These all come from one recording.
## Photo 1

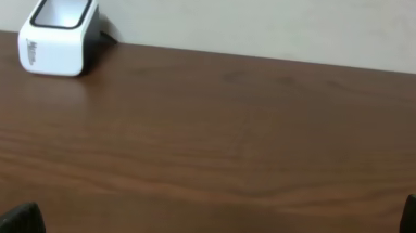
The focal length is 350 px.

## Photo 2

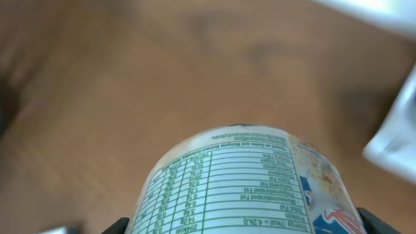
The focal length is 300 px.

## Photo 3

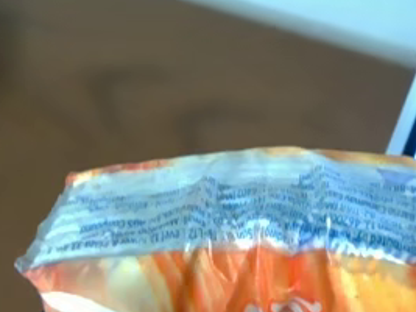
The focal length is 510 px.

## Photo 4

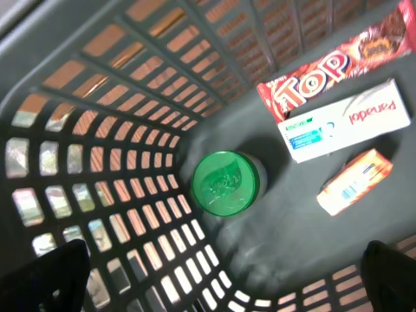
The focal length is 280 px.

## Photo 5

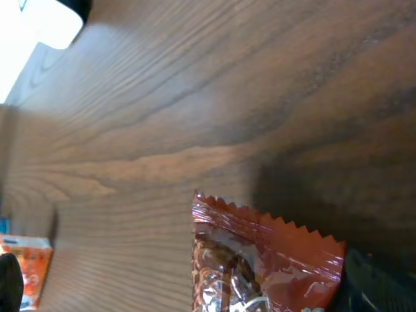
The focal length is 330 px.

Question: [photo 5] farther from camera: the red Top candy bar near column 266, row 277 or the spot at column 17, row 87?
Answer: the spot at column 17, row 87

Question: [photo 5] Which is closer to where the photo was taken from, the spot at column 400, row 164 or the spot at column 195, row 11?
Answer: the spot at column 400, row 164

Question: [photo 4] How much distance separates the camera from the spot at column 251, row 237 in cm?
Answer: about 35.0cm

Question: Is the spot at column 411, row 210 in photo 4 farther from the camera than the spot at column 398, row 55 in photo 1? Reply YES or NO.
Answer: NO

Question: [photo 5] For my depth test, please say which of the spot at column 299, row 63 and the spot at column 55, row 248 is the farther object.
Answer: the spot at column 55, row 248

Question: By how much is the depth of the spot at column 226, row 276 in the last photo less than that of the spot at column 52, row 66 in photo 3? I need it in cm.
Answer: 31.5cm

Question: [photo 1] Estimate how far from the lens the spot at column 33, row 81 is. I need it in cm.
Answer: about 49.0cm

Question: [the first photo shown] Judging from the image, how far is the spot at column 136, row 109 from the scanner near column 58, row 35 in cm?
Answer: about 15.2cm

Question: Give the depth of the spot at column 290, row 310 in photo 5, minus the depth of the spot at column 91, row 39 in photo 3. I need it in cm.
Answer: -32.5cm

